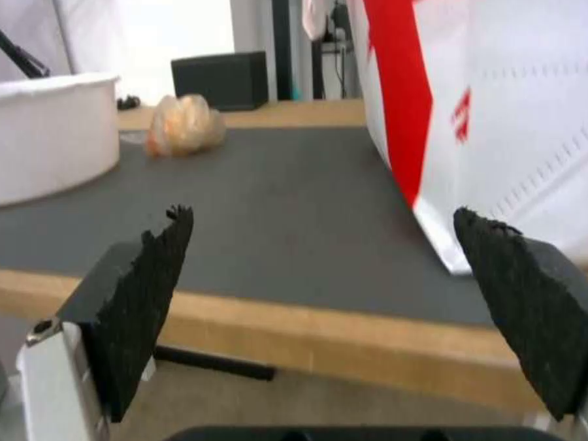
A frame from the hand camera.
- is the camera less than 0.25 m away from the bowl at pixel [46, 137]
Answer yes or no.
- no
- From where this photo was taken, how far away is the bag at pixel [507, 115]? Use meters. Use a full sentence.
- The estimated depth of the bag at pixel [507, 115] from the camera is 0.186 m.
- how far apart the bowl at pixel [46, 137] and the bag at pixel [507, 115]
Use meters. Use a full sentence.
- The distance separating the bowl at pixel [46, 137] and the bag at pixel [507, 115] is roughly 0.452 m.
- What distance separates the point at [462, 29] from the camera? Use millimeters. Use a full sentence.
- The camera sees the point at [462, 29] at a depth of 177 mm.
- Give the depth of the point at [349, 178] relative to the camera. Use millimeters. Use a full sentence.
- Relative to the camera, the point at [349, 178] sits at a depth of 393 mm.
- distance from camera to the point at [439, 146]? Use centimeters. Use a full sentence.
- Measured from the camera, the point at [439, 146] is 20.2 cm away.
